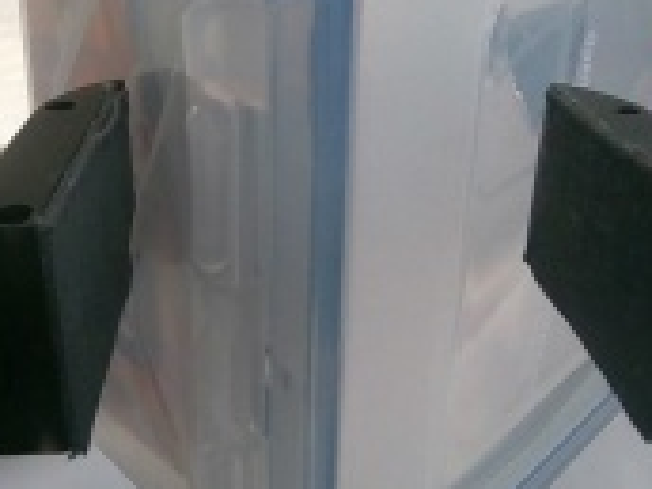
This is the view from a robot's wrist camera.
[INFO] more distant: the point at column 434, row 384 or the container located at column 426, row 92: point at column 434, row 384
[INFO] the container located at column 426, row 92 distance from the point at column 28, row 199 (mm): 49
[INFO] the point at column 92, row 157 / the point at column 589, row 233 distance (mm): 56
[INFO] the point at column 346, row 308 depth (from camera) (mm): 102
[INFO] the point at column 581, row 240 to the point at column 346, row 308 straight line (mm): 29
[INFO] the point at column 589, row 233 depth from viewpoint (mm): 94
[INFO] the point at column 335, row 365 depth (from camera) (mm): 104
